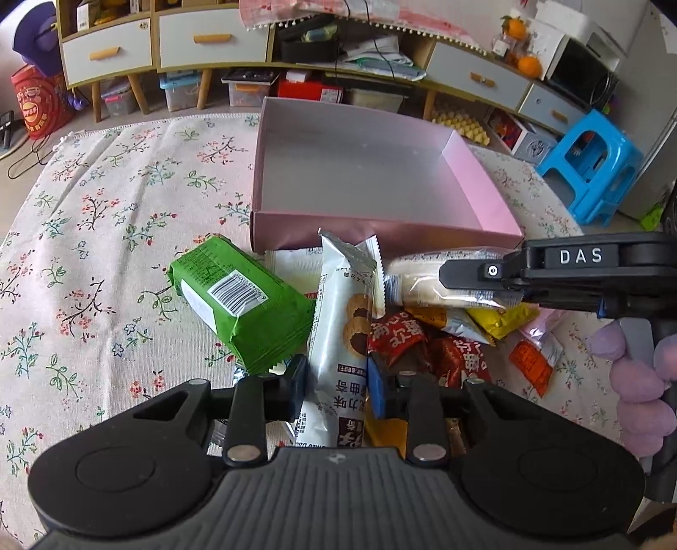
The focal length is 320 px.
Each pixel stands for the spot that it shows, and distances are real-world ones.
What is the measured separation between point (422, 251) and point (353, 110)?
7.76 inches

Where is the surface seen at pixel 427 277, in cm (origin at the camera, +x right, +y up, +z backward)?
(6.6, 0.7, -22.2)

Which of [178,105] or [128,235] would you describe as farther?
[178,105]

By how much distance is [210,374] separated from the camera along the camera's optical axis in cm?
18.6

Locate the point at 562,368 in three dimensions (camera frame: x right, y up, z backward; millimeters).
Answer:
(221, -79, -241)

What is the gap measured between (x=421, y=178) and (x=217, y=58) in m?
0.871

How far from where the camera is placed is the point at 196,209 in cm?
25.5

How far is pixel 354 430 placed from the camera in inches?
5.25

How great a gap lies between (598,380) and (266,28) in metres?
1.119

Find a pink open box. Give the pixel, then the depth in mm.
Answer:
(473, 181), 335 mm

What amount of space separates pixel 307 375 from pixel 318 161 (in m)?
0.256

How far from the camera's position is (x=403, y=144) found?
0.375 metres

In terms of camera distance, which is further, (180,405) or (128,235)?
(128,235)

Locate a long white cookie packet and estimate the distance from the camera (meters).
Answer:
(342,321), 0.147 meters

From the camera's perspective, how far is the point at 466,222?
0.323 meters

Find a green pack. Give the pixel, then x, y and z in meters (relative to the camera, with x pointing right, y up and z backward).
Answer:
[240, 300], at (-0.050, -0.007, -0.161)

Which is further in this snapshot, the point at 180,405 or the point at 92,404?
the point at 92,404

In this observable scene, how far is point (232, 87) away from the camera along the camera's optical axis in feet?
2.911

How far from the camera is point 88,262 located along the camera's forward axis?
205 millimetres

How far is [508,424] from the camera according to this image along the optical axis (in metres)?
0.065

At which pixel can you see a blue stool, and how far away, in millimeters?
(593, 165), 1121 millimeters
